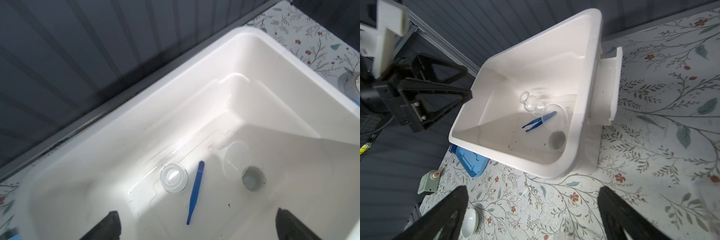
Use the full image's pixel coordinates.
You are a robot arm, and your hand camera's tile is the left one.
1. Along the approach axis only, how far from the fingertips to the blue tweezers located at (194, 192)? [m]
0.158
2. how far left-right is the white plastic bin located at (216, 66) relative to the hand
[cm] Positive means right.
3.0
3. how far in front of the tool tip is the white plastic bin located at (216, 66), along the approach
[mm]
185
